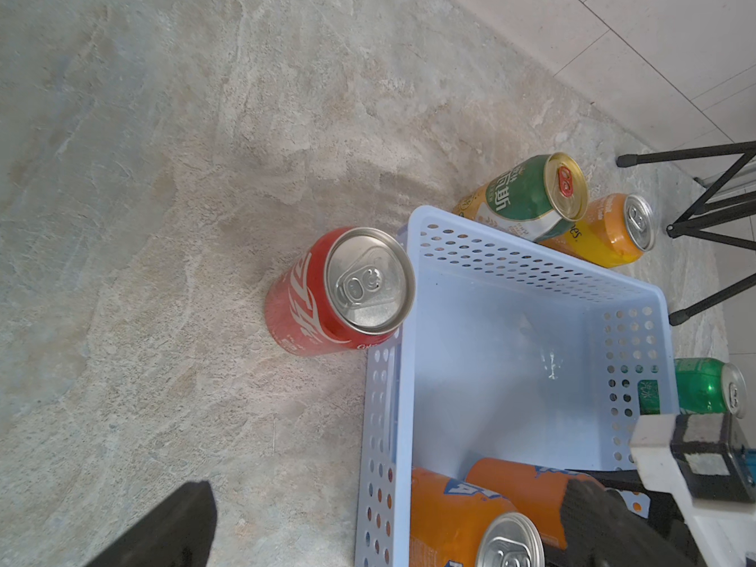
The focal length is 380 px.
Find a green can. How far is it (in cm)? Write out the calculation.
Pixel: (711, 387)
Opposite edges: (677, 385), (746, 388)
Size in pixels = sqrt((746 - 677)^2 + (388 - 385)^2) = 69 px
Actual size ≈ 7.4 cm
Depth = focal length * actual size / size in pixels = 380 * 7.4 / 69 = 40.8 cm
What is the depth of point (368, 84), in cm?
35.8
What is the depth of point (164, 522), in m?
0.076
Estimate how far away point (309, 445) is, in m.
0.273
